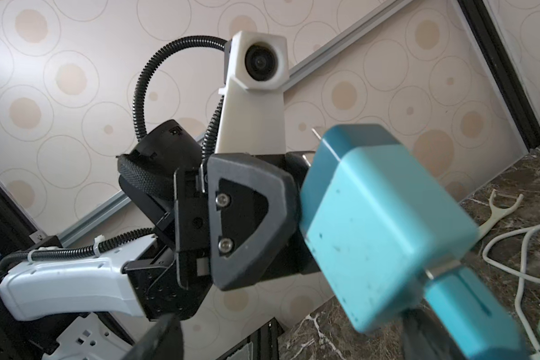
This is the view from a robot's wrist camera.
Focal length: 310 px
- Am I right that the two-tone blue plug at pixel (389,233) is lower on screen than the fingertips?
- no
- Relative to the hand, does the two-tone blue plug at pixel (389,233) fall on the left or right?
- right
